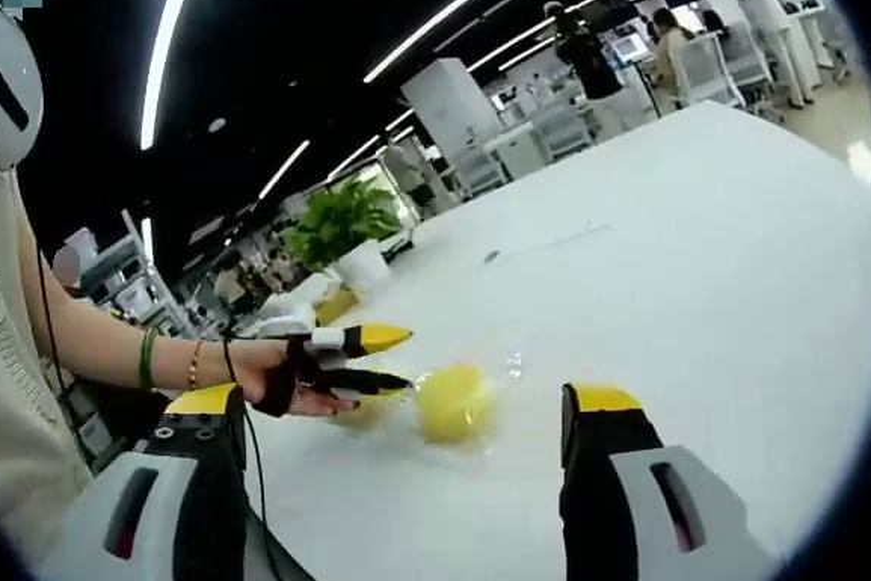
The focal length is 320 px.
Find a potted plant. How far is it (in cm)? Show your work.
Pixel: (343, 228)
Endpoints: (332, 264), (371, 187)
Size in pixels = sqrt((371 - 332)^2 + (264 - 187)^2) = 86 px
Real size ≈ 25.5 cm
Depth = focal length * real size / size in pixels = 320 * 25.5 / 86 = 94.9 cm
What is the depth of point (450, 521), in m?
0.182
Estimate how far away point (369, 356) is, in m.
0.549
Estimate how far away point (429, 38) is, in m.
4.332
